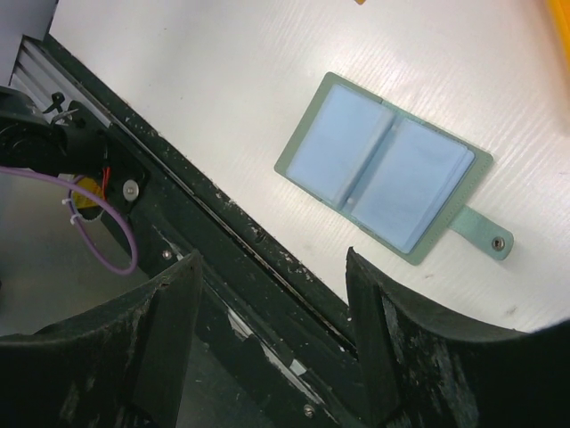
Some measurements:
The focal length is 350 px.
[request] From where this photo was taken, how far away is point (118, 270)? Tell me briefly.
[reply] Close to 0.477m.
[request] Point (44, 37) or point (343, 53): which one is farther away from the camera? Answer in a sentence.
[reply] I'd go with point (44, 37).
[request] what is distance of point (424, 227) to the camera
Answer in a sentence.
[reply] The depth is 0.283m.
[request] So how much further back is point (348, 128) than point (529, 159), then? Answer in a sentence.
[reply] That's about 0.059m.
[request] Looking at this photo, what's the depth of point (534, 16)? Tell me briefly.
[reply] Maybe 0.247m.
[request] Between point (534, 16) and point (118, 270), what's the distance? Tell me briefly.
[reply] Estimated: 0.517m.
